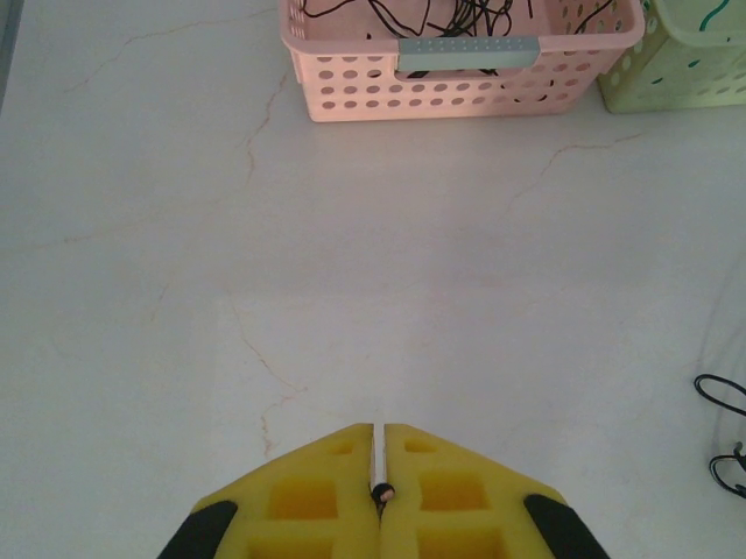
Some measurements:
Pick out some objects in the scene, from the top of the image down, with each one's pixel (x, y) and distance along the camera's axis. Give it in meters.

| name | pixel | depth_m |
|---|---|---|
| green plastic basket | [691, 54] | 0.272 |
| pink plastic basket | [347, 65] | 0.266 |

